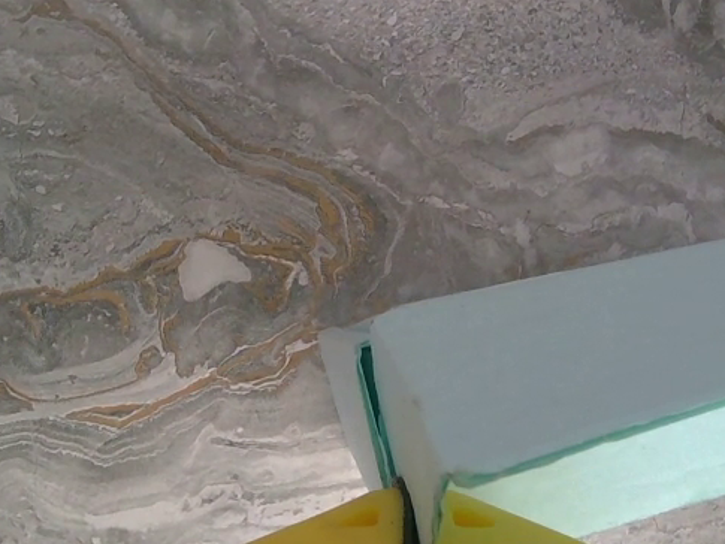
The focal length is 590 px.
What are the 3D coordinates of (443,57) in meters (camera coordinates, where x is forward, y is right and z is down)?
(0.202, 0.028, -0.073)

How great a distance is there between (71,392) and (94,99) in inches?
3.53

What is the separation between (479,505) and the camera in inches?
3.10

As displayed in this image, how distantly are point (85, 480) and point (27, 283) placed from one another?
62 mm

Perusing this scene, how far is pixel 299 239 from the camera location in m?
0.193

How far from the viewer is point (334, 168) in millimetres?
195

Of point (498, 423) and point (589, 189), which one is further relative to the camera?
point (589, 189)

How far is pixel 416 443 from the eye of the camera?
0.088 m

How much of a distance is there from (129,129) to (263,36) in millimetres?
52

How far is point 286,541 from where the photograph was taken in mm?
71

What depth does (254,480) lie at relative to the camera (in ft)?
0.611

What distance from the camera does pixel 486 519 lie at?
0.247 ft

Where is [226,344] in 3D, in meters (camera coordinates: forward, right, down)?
(0.188, -0.043, 0.023)

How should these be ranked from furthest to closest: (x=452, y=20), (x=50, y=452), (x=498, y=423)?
(x=452, y=20), (x=50, y=452), (x=498, y=423)

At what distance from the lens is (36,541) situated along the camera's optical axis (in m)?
0.178

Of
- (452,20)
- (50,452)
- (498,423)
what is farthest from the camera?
(452,20)

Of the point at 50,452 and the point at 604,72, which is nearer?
the point at 50,452

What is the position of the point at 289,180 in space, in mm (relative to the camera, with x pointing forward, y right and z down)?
(193, -23, -29)

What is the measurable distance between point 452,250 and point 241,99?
0.275ft

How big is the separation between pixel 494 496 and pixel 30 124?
6.84 inches

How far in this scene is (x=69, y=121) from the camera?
18.6 centimetres

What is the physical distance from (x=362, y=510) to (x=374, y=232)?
12.5 centimetres

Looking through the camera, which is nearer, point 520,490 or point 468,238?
point 520,490
